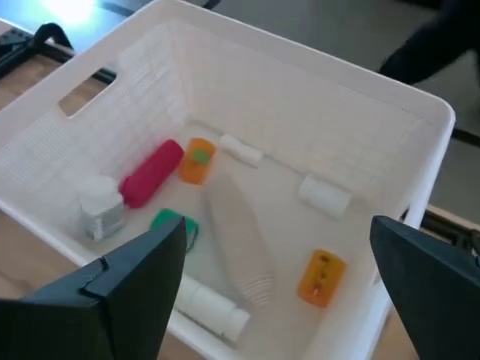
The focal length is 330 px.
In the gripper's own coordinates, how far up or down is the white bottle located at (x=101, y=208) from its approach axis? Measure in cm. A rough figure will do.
The up/down move of the end effector in its own frame that lines it up with the white bottle located at (x=101, y=208) is 12 centimetres down.

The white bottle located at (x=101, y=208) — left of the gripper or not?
yes

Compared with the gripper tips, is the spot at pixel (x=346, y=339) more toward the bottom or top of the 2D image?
The spot at pixel (x=346, y=339) is nearer the bottom of the 2D image than the gripper tips.

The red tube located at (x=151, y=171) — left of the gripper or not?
yes

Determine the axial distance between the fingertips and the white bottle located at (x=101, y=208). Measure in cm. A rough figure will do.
Only counting the approach direction, the white bottle located at (x=101, y=208) is forward of the fingertip plane by 28 centimetres.

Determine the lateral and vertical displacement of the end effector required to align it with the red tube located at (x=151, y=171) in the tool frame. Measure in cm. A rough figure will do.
Aligning the claw with the red tube located at (x=151, y=171) in the end effector's frame takes 16 centimetres left and 10 centimetres down.

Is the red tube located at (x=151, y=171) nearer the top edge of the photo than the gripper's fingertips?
Yes.

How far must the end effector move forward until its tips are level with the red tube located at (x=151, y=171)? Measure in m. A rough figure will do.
The gripper's remaining advance to be level with the red tube located at (x=151, y=171) is 0.35 metres.

